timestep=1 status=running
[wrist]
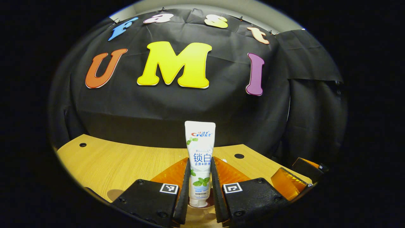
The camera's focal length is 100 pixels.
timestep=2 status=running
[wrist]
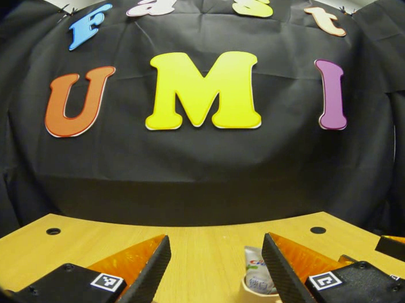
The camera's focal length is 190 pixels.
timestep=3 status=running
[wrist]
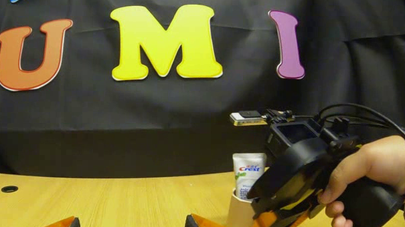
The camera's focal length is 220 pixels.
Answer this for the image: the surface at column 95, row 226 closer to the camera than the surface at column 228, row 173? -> yes
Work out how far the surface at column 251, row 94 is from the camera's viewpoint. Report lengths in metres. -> Approximately 0.724 m.
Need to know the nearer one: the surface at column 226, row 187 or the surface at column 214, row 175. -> Closer: the surface at column 226, row 187
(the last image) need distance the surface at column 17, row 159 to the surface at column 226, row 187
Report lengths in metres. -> Around 0.688 m.
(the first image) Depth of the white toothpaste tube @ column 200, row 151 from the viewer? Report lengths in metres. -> It's about 0.124 m away.
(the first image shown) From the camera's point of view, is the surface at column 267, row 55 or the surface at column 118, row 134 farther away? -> It would be the surface at column 267, row 55.
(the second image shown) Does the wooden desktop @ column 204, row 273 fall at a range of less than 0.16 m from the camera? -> no
